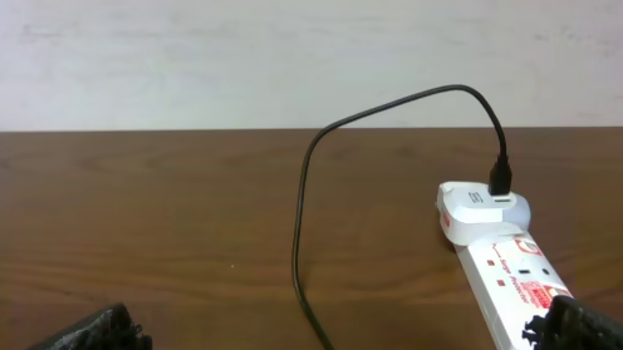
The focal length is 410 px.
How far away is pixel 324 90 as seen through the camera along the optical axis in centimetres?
59.3

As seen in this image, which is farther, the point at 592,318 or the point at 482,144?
the point at 482,144

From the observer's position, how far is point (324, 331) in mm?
288

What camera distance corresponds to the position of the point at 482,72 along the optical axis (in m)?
0.570

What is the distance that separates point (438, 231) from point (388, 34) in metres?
0.299

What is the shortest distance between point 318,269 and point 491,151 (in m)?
0.306

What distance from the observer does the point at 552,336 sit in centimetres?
8.5

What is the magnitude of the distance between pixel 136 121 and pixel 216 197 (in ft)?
0.845

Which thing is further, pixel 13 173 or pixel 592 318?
pixel 13 173

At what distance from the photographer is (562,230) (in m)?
0.383

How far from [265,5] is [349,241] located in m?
0.343

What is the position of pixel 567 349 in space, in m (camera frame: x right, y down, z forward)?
(0.053, 0.036, 0.079)

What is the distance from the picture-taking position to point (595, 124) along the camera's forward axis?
0.598 m

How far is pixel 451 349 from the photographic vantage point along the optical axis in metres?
0.268

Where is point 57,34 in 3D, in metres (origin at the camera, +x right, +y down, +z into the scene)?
(-0.343, -0.190, 0.571)

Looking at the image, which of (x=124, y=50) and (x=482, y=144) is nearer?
(x=482, y=144)

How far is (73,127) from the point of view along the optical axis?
636 mm

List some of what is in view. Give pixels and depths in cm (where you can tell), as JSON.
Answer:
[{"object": "socket", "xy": [504, 275], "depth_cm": 29.6}, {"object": "cable", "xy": [297, 243]}, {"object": "pale wall", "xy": [308, 43], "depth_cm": 56.3}]
